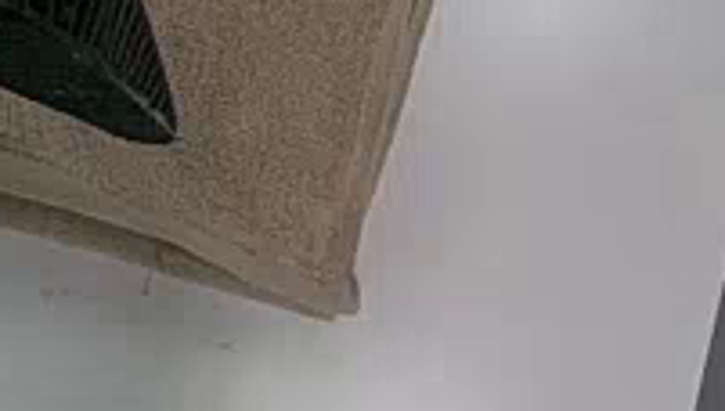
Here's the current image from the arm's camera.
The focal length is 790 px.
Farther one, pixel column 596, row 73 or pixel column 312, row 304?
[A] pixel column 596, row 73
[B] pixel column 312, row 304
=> [A]
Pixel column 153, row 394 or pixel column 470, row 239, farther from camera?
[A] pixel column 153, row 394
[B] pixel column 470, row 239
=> [B]
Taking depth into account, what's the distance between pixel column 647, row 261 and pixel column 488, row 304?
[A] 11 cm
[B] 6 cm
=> [A]
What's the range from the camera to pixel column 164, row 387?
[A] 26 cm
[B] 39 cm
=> [A]
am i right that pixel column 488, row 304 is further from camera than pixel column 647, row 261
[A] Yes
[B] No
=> [B]
